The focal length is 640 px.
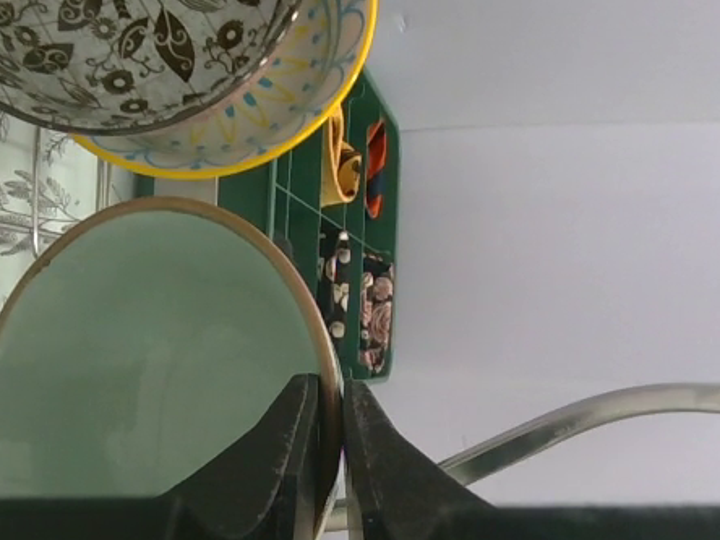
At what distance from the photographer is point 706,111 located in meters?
0.567

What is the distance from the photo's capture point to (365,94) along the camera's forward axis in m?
0.512

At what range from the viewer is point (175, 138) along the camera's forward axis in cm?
22.3

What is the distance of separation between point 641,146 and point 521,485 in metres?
0.329

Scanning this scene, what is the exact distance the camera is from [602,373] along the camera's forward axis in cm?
57.7

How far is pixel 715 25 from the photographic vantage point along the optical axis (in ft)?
1.473

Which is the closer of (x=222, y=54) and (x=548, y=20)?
(x=222, y=54)

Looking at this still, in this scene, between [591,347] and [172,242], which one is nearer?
[172,242]

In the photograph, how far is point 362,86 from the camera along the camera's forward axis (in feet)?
1.625

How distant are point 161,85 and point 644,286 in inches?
19.31

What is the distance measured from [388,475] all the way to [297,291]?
8.1 centimetres

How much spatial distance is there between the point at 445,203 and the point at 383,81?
0.134m

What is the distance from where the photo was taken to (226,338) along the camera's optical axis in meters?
0.174

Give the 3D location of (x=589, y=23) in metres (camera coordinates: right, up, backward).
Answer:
(0.159, 0.170, -0.459)

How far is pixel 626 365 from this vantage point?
1.881 ft

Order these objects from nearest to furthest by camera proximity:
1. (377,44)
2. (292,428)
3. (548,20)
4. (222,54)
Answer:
1. (292,428)
2. (222,54)
3. (548,20)
4. (377,44)

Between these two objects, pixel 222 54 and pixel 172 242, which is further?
pixel 222 54

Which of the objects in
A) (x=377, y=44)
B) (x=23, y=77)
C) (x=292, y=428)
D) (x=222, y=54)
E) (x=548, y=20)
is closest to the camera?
(x=292, y=428)

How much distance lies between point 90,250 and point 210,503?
116mm

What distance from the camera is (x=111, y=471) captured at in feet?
0.570

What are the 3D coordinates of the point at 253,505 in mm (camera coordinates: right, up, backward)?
(-13, -29, -75)

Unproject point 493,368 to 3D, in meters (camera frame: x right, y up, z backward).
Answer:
(0.126, -0.094, -0.600)

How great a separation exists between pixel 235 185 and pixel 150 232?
146 mm
